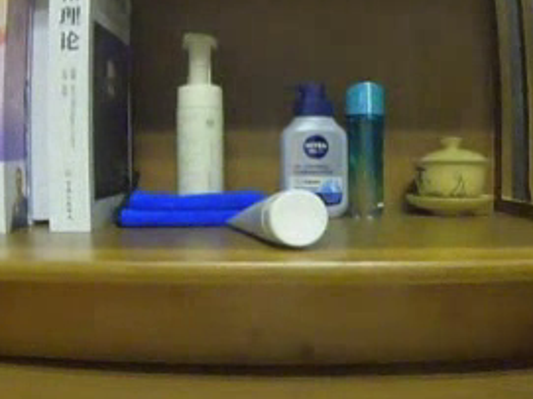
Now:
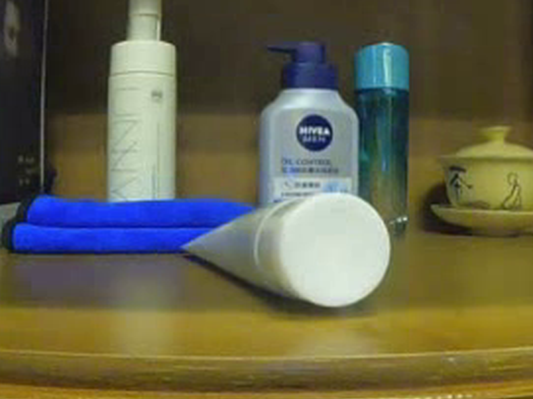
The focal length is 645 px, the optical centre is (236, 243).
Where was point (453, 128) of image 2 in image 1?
[426, 137]
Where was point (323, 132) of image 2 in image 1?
[322, 146]
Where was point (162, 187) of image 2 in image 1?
[214, 184]
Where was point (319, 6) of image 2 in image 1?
[329, 43]
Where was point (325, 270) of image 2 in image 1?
[295, 224]
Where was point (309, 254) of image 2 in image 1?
[287, 216]
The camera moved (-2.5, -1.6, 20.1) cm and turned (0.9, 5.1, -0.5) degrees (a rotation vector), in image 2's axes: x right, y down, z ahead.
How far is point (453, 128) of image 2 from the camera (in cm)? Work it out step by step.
Same point in image 1: (426, 137)
Lens distortion: too large to triangulate
Depth: about 48.6 cm
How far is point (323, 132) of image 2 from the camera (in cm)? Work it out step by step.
Same point in image 1: (322, 146)
Lens distortion: too large to triangulate
Depth: about 38.2 cm
